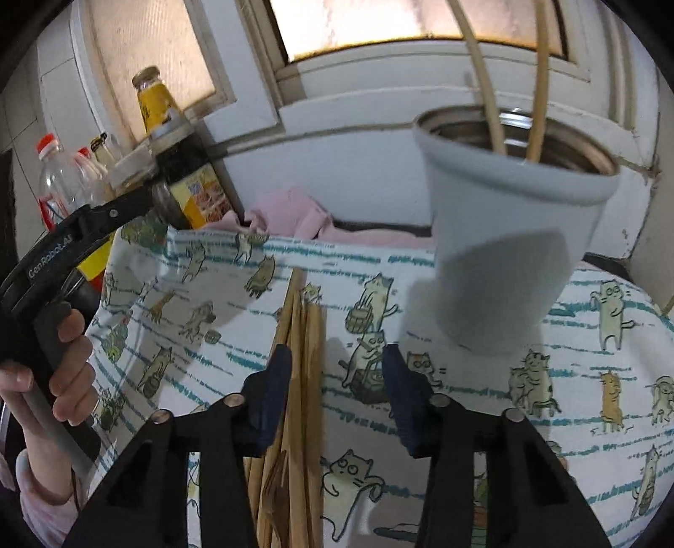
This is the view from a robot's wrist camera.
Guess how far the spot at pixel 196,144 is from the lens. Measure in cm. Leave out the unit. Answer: 22
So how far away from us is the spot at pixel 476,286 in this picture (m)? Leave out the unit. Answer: 0.10
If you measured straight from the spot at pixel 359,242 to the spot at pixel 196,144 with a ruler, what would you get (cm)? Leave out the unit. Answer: 21
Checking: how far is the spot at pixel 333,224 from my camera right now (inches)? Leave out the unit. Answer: 10
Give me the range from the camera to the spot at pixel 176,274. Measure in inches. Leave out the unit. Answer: 10
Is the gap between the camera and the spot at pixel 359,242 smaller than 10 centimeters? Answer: Nope.
